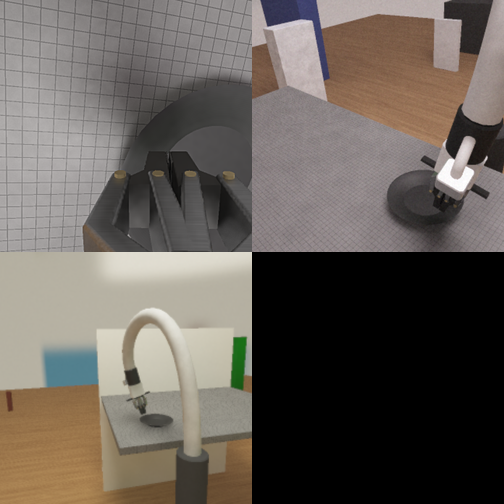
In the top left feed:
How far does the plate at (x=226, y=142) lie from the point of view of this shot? around 0.177 m
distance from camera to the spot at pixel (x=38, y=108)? around 0.152 m
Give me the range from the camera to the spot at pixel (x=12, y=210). around 0.169 m
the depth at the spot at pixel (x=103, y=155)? around 0.168 m
